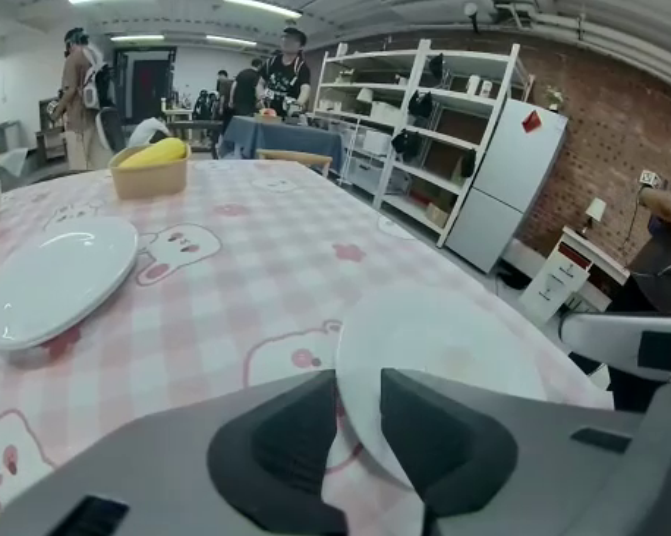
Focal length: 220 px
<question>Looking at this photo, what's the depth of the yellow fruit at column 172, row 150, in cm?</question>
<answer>Looks like 31.3 cm.</answer>
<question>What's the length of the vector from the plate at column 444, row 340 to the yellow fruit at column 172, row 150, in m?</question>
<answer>About 0.473 m.</answer>
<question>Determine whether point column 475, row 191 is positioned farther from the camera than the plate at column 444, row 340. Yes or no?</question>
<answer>yes</answer>
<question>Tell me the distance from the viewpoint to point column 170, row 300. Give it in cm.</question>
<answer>About 14.1 cm.</answer>
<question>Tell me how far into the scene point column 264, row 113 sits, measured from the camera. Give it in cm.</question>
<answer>Depth: 128.5 cm.</answer>
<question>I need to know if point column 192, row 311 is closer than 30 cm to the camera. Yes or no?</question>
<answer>yes</answer>
